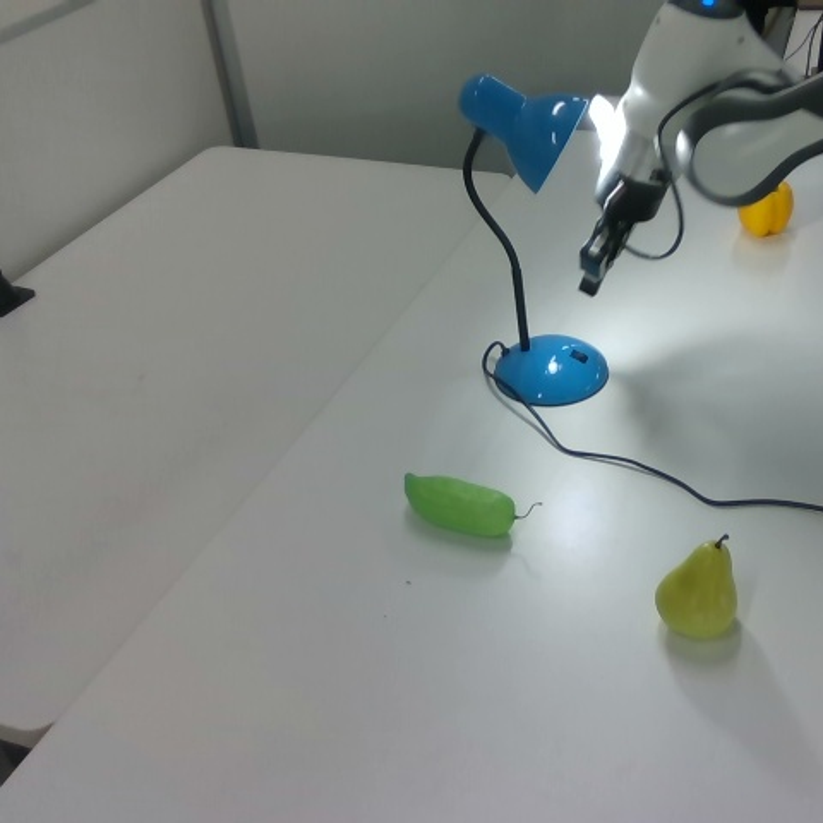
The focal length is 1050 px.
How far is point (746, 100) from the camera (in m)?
0.920
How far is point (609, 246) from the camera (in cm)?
113.1
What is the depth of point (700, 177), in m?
0.942
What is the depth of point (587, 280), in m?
1.193
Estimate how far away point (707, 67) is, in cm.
97.6
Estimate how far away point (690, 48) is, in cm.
96.3
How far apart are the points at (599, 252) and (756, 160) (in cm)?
24.8
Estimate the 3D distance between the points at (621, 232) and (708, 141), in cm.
22.6
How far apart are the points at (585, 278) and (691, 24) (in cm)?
32.5
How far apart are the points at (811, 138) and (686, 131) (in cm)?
11.2
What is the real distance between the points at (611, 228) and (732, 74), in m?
0.206
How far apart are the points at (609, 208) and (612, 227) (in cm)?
2.1
